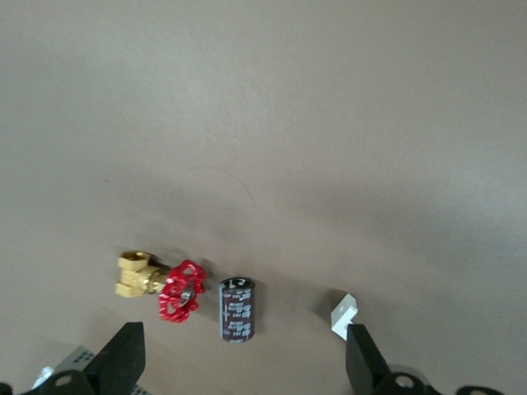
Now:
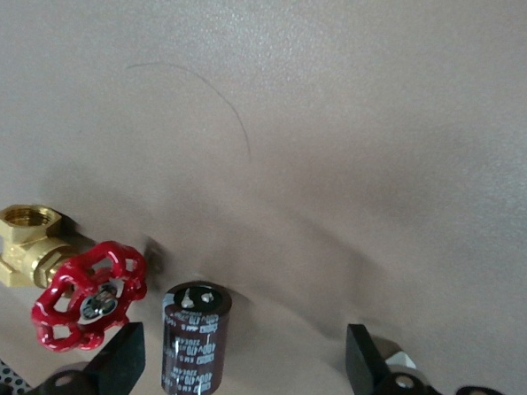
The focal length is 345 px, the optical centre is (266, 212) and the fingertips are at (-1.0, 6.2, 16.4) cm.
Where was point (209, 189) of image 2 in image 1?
[233, 225]
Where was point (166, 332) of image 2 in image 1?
[224, 302]
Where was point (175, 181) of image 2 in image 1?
[215, 224]
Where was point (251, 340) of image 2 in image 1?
[268, 306]
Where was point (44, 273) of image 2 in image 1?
[151, 284]
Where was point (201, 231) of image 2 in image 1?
[231, 249]
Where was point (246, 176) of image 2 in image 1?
[253, 215]
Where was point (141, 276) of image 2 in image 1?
[203, 279]
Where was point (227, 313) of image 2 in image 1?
[254, 288]
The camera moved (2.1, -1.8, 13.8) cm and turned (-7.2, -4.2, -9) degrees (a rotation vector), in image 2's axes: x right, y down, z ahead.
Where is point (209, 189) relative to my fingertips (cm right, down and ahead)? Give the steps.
In image 1: (233, 225)
Lens distortion: small
With the camera's turn undone = (233, 225) rotated by (7.2, 4.2, 9) degrees = (260, 178)
Parallax in x = 260 - 209 = 51 px
Pixels from centre = 260 - 266 = -6 px
Depth = (focal length * move right - pixels from centre * move ahead) / parallax = (345 * 2.1 - (-6) * 13.8) / 51 = (724.5 - (-82.8)) / 51 = 807.3 / 51 = 15.8 cm
Right of the camera = (x - centre x) * depth / focal length = (209 - 266) * 15.8 / 345 = -2.6 cm
Down from the camera = (y - centre y) * depth / focal length = (189 - 212) * 15.8 / 345 = -1.1 cm
Offset = (right, down, depth) - fingertips = (-2.6, -1.1, 15.8) - (-1.0, 6.2, 16.4) = (-1.6, -7.3, -0.6) cm
Would closing now pinch that exact spot? no
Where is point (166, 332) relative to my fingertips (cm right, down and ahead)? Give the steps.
In image 1: (224, 302)
Lens distortion: small
With the camera's turn undone = (224, 302) rotated by (7.2, 4.2, 9) degrees = (240, 251)
Parallax in y = 251 - 332 = -81 px
Pixels from centre = 251 - 212 = 39 px
Depth = (focal length * move down - pixels from centre * move ahead) / parallax = (345 * (-1.8) - 39 * 13.8) / (-81) = (-621 - 538.2) / (-81) = -1159.2 / (-81) = 14.3 cm
Right of the camera = (x - centre x) * depth / focal length = (166 - 266) * 14.3 / 345 = -4.1 cm
Down from the camera = (y - centre y) * depth / focal length = (332 - 212) * 14.3 / 345 = 5.0 cm
Offset = (right, down, depth) - fingertips = (-4.1, 5.0, 14.3) - (-1.0, 6.2, 16.4) = (-3.1, -1.2, -2.1) cm
Would closing now pinch that exact spot? maybe
